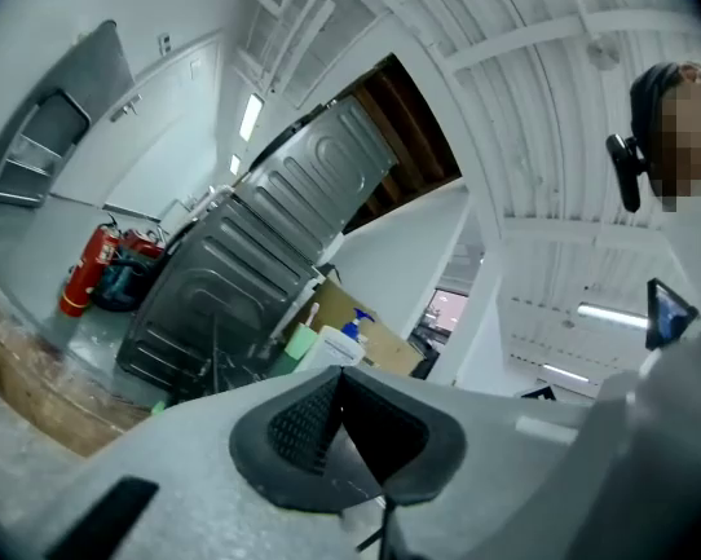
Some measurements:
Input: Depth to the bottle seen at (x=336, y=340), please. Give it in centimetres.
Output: 34 cm
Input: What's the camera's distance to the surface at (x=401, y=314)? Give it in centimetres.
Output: 143 cm
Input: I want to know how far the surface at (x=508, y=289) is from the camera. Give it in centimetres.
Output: 289 cm
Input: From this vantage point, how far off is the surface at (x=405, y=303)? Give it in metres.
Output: 1.47 m
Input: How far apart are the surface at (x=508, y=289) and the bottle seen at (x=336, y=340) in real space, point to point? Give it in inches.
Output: 148 in
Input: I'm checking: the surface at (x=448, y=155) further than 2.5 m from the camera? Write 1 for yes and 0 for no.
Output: 0
